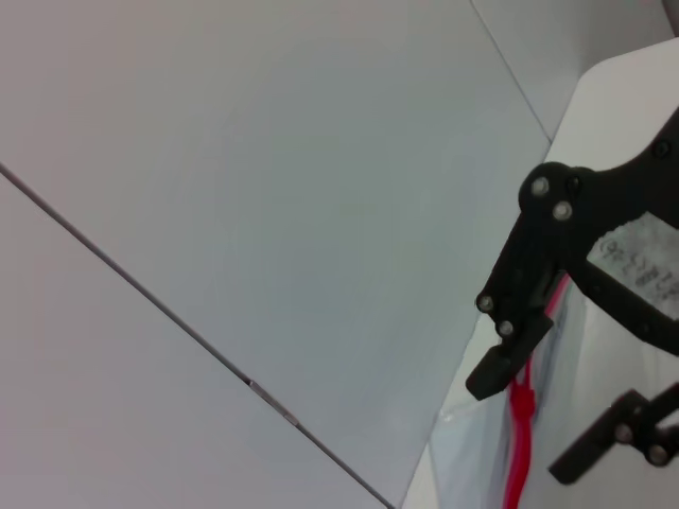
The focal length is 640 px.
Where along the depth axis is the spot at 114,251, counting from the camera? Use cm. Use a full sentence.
The estimated depth of the spot at 114,251 from the camera is 32.4 cm.
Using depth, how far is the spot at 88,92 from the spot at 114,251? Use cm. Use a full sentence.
The direct distance between the spot at 88,92 and the spot at 114,251 works out to 7.9 cm.
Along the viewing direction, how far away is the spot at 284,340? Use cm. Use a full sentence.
The camera is separated from the spot at 284,340 by 39.4 cm.
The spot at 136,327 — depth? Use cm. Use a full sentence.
The camera sees the spot at 136,327 at a depth of 33.0 cm.
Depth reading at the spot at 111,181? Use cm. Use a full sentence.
The spot at 111,181 lies at roughly 32.6 cm from the camera.
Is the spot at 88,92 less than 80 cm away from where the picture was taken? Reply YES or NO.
YES
